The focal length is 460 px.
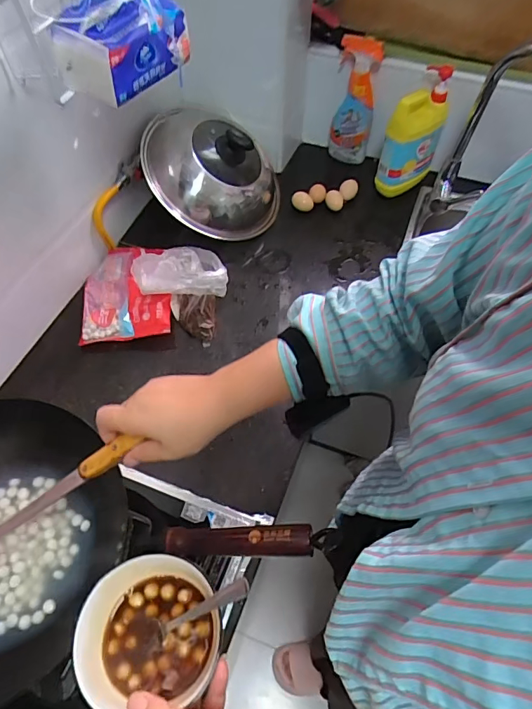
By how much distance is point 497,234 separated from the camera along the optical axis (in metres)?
0.33

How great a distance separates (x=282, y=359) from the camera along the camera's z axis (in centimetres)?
45.2

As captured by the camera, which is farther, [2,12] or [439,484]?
[2,12]

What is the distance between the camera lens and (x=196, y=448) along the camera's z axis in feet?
1.52

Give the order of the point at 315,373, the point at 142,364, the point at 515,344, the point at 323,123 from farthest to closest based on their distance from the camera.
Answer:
the point at 323,123 > the point at 142,364 > the point at 315,373 > the point at 515,344

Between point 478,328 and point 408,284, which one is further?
point 408,284

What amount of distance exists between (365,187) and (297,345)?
82.5cm

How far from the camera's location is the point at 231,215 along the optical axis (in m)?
1.00

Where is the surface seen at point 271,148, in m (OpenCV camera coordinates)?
(0.013, -0.509, 1.131)

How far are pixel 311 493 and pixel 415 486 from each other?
1214 mm

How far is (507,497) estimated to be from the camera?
0.23 metres

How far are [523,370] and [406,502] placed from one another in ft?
0.47

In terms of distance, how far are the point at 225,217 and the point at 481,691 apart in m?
0.91

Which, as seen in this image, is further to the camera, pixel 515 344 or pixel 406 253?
pixel 406 253

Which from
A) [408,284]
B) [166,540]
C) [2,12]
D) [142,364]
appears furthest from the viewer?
[142,364]

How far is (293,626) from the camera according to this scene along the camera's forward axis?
1283 millimetres

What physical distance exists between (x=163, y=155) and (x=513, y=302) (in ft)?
2.89

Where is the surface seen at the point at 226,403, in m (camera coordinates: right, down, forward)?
(-0.039, 0.049, 0.453)

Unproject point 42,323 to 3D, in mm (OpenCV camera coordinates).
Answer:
(-436, -61, 891)

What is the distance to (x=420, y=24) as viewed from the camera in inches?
36.72

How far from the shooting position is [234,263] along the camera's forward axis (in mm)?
1021

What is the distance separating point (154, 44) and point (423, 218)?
705 millimetres

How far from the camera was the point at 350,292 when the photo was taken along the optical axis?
1.504 ft
